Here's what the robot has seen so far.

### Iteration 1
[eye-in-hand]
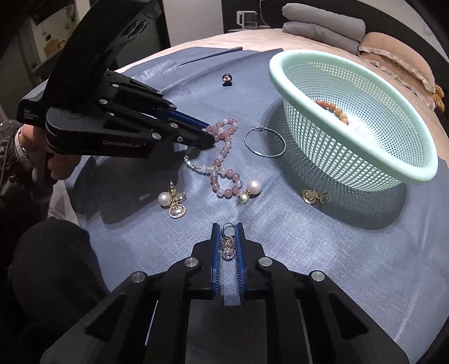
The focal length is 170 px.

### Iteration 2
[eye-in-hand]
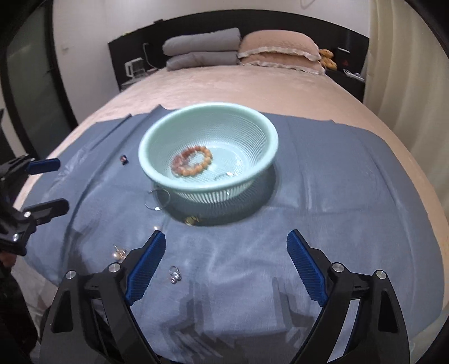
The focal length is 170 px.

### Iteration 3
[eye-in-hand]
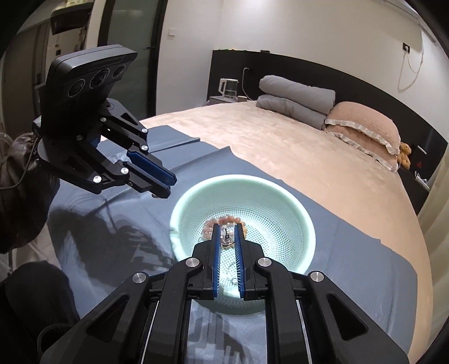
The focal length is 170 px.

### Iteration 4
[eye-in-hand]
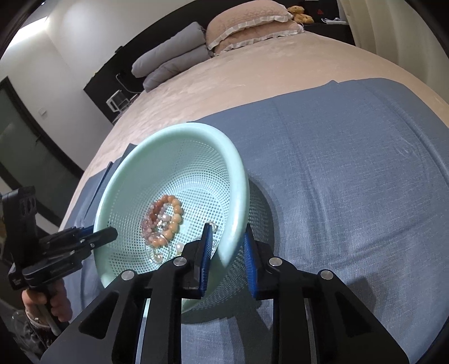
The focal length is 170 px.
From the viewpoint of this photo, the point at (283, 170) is 19 cm away.
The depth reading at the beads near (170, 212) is 21 cm.
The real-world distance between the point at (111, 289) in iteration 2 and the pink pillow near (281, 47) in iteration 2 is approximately 141 cm.
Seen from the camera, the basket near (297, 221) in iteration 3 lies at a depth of 24 cm.
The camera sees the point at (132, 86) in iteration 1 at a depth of 12 cm.
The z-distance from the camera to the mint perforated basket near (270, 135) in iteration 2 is 23 cm.
